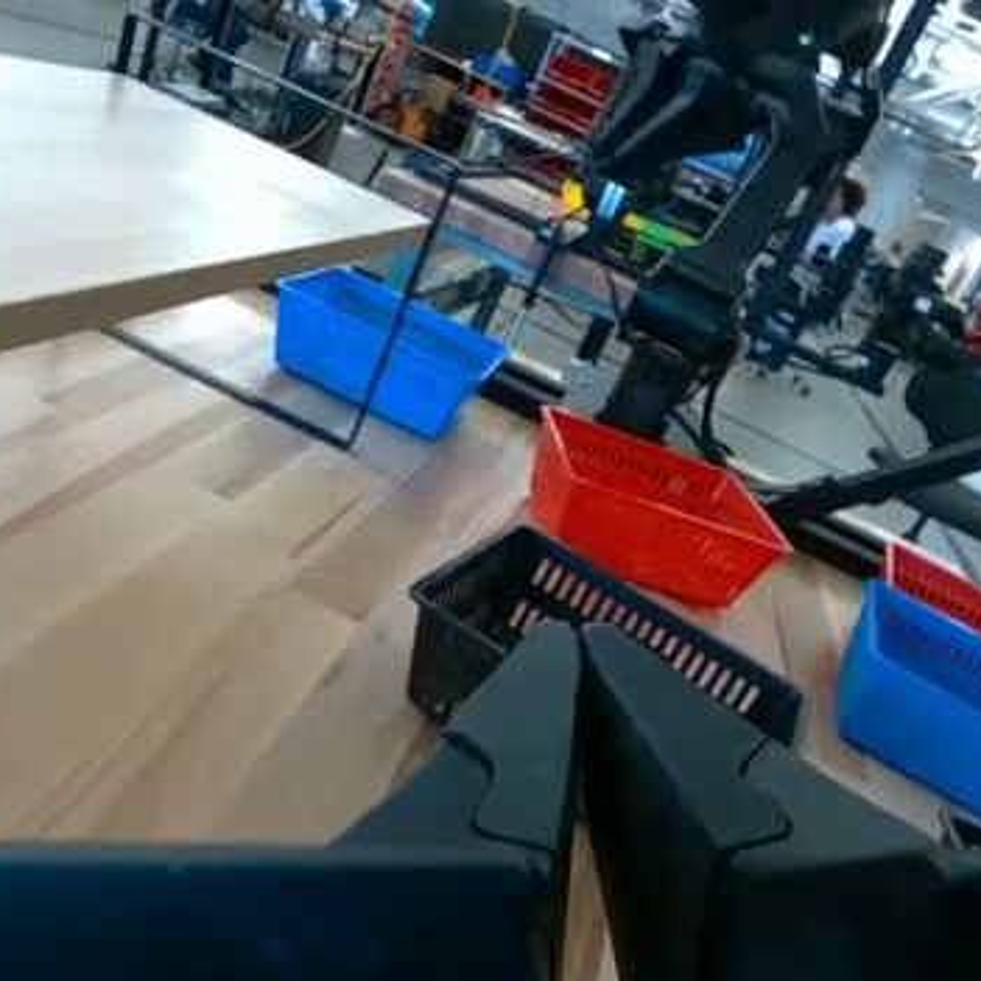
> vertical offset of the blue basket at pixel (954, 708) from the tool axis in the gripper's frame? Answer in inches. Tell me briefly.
Move the gripper 7.8 in down.
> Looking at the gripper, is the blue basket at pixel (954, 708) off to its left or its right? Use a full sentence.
Relative to the gripper, the blue basket at pixel (954, 708) is on the right.
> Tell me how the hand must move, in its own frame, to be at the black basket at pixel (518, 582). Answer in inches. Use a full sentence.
Move the gripper 0.3 in to the left, 5.0 in down and 12.0 in forward.
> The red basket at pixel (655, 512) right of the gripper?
Yes
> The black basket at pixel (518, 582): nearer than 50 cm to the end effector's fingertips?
Yes
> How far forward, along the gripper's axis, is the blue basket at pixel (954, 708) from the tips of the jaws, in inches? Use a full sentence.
In the pointing direction, the distance still to close between the jaws and the blue basket at pixel (954, 708) is 12.1 in.
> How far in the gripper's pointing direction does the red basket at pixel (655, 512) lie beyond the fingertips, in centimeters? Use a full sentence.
Moving straight along its axis, the tool tip reaches the level of the red basket at pixel (655, 512) after 41.3 cm.
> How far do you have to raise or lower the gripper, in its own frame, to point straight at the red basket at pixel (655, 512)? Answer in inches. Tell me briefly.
It's 5.1 in down.
